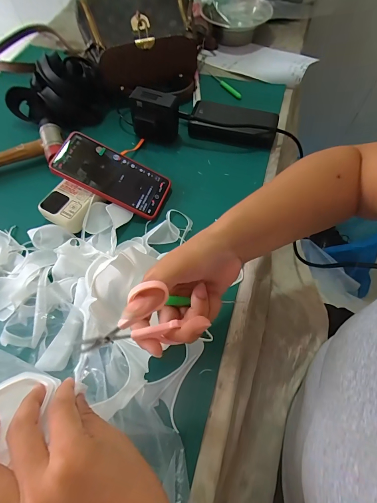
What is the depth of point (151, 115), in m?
0.458
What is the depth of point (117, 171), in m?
0.424
